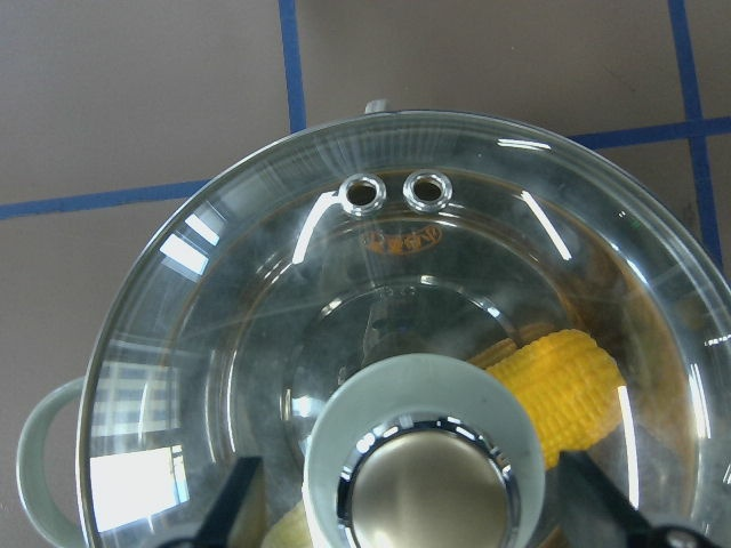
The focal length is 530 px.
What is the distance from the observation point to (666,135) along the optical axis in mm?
318

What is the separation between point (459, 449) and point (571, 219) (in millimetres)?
113

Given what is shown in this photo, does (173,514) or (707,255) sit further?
(173,514)

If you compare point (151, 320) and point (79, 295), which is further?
point (79, 295)

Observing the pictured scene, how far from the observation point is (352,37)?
331mm

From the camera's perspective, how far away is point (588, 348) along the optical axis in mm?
231

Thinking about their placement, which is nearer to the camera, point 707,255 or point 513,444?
point 513,444

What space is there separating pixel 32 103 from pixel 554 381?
355 mm

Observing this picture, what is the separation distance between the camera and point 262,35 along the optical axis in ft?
1.095

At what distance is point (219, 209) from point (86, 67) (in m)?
0.214

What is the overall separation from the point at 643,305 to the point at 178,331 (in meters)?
0.181

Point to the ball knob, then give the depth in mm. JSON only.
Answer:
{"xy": [430, 496], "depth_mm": 124}

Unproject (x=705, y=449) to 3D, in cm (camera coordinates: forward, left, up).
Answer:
(18.9, -12.0, -6.4)

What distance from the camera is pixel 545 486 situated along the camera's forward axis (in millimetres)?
153

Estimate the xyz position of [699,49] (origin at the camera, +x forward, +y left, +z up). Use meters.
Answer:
(0.320, -0.199, 0.135)

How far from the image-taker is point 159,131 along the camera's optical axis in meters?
0.334

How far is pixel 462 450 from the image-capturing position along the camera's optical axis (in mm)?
125

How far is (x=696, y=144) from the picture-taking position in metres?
0.317
